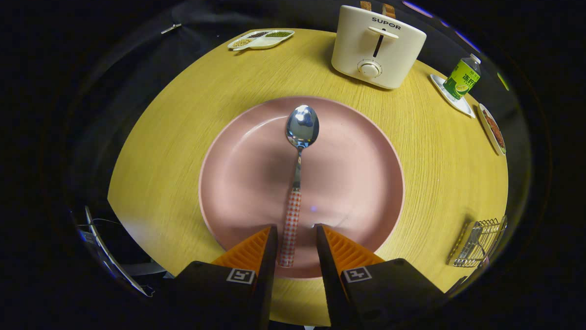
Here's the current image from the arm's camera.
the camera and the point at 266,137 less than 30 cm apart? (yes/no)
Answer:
yes
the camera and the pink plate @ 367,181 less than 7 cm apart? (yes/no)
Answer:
no
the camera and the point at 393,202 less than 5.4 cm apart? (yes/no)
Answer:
no
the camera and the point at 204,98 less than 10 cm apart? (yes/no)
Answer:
no
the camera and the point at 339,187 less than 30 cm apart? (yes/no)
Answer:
yes
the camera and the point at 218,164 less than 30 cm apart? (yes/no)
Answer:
yes
